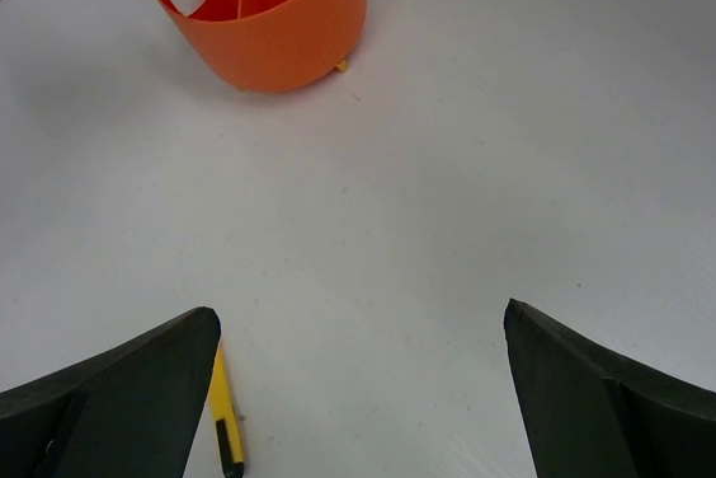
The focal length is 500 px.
[request] When laying out callouts, which side of the round orange plastic cup, right or left, is farther from the gripper?
[A] right [B] left
[reply] [B] left
[request] If this photo were mirrored horizontally, on which side of the gripper would the round orange plastic cup appear, right or left?
[A] right [B] left
[reply] [A] right
